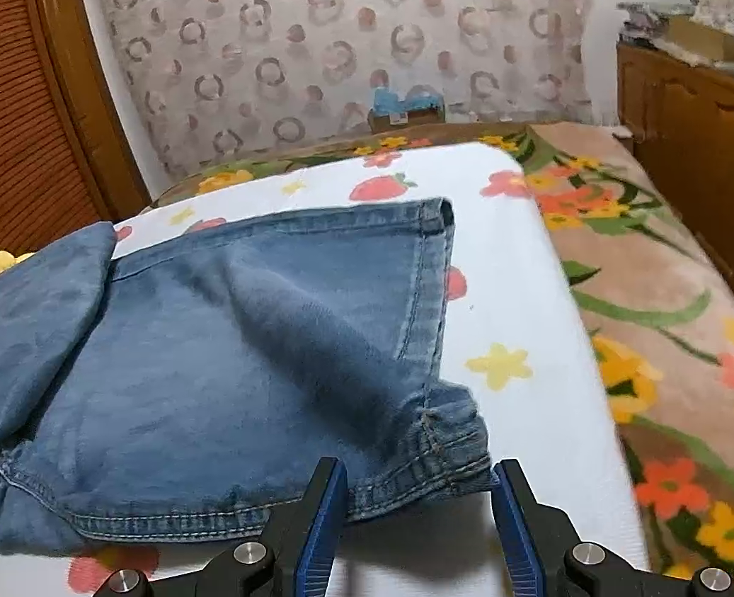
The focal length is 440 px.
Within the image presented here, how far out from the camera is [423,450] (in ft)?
0.362

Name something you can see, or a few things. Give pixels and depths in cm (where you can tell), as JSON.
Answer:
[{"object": "pants", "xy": [210, 374], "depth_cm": 18.0}, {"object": "floral blanket", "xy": [706, 374]}]

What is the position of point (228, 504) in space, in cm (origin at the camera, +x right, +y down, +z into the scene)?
(-4.7, 6.5, 12.7)

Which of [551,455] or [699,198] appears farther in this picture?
[699,198]

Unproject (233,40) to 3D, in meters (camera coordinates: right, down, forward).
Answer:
(-0.618, -1.163, 1.657)

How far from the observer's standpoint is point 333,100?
1.828 meters

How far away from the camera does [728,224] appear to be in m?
1.102

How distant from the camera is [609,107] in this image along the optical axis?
1713mm

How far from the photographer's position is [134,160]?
1.802m

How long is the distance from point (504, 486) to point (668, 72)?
1900 millimetres

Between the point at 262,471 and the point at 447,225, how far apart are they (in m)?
0.163

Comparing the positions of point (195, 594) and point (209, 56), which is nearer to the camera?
point (195, 594)

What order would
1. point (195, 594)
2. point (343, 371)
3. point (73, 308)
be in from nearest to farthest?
point (195, 594)
point (343, 371)
point (73, 308)

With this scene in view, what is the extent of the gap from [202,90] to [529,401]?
211.4 cm

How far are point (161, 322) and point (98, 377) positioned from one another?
0.046 metres

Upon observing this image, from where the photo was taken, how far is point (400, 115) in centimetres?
173.9

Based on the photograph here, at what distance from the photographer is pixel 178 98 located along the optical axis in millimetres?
1809

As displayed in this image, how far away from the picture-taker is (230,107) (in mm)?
1851
